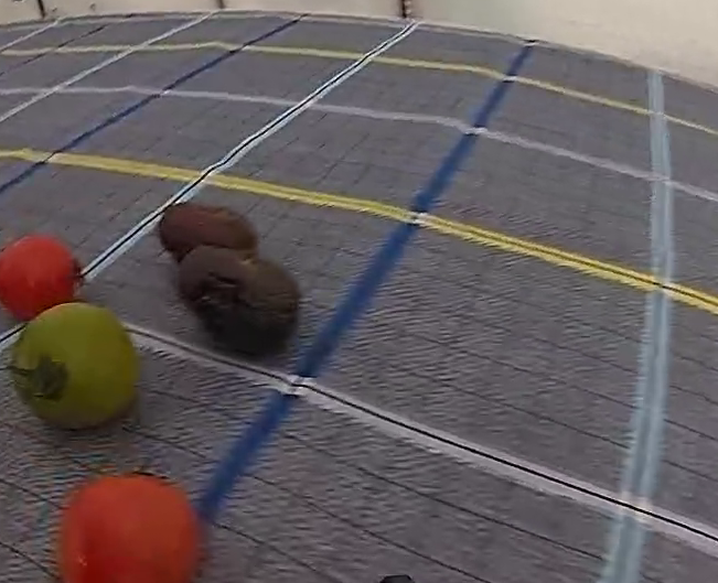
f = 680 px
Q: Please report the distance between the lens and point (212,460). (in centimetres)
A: 17 centimetres or so.
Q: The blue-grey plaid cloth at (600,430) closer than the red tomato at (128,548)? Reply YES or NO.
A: NO.
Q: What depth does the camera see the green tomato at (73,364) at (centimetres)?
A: Estimated at 17 centimetres.
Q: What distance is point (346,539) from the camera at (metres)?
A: Around 0.16 metres.
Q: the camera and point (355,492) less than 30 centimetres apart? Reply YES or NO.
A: YES.
